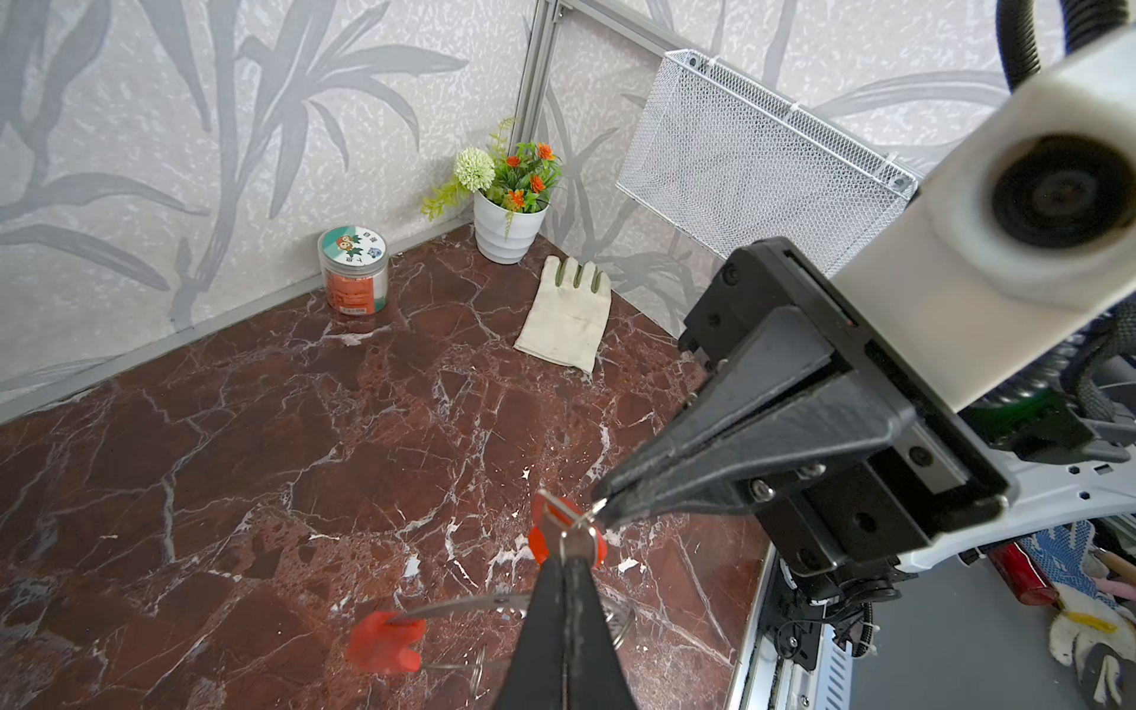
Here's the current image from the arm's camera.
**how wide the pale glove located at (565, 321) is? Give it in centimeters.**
13.0

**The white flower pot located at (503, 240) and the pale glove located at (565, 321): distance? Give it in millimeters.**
168

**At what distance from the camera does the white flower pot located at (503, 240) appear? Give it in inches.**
26.8

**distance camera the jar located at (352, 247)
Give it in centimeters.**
52.6

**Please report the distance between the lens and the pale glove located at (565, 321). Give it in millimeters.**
684

